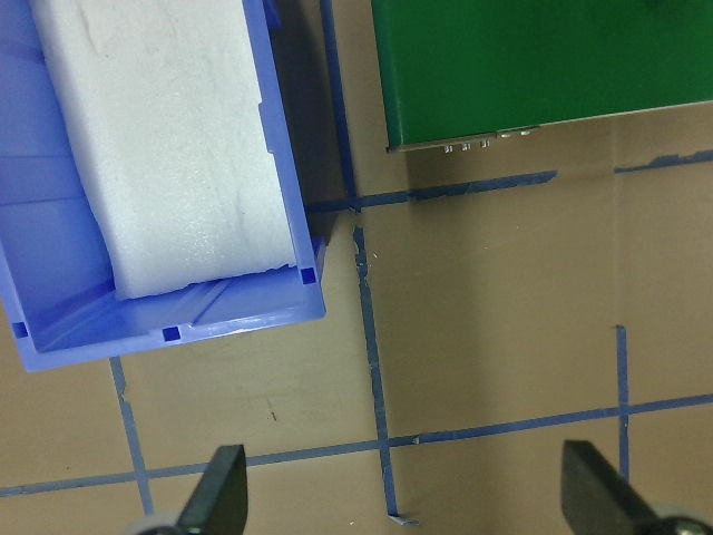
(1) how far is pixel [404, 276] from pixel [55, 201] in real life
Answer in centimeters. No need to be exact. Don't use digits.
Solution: Twenty-nine centimetres.
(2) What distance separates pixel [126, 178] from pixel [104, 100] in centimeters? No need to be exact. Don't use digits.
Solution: Six centimetres.
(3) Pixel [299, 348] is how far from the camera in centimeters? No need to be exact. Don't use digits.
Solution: Forty-nine centimetres.
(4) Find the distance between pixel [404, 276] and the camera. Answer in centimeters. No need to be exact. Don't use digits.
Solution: Forty-eight centimetres.
